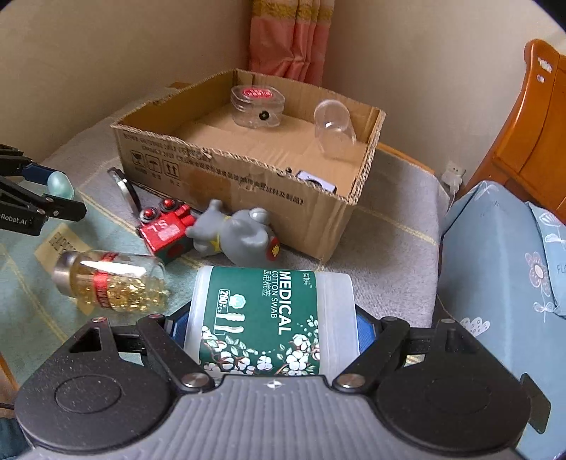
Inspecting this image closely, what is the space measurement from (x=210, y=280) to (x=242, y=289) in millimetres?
15

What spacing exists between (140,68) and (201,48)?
204 mm

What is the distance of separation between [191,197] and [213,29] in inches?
23.72

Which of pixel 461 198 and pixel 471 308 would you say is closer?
pixel 471 308

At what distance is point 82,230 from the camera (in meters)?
0.223

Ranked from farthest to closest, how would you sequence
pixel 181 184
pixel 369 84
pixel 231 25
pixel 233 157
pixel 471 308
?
pixel 369 84 > pixel 231 25 > pixel 471 308 > pixel 181 184 > pixel 233 157

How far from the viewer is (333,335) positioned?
3.98 inches

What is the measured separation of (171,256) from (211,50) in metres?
0.652

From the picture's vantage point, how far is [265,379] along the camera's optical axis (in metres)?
0.058

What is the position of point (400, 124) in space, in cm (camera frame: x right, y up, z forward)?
(49.8, 46.9, 88.1)

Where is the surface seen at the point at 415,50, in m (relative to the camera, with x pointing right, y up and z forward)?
(0.499, 0.679, 0.641)

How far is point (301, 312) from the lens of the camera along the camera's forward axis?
0.353 ft

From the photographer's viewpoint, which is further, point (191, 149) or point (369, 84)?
point (369, 84)

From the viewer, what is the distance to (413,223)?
28.9 cm

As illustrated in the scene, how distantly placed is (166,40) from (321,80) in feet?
1.709

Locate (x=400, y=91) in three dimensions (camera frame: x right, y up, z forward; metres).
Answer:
(0.474, 0.567, 0.790)

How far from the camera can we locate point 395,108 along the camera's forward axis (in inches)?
33.28

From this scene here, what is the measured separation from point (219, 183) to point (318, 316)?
5.72 inches

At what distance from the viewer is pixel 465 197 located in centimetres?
73.7

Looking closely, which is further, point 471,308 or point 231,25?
point 231,25

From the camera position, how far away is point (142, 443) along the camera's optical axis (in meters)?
0.033

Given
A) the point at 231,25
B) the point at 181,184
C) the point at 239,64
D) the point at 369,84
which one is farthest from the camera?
the point at 369,84

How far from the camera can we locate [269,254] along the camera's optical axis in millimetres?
190
